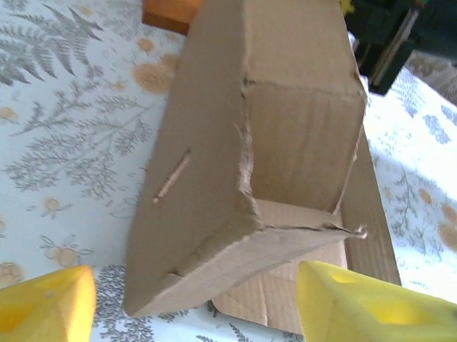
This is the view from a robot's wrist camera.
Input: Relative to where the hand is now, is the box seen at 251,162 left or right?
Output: right
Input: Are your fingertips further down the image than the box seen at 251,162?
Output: yes
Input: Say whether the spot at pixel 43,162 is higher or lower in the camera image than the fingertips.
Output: higher
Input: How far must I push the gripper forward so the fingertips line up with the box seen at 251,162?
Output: about 28mm
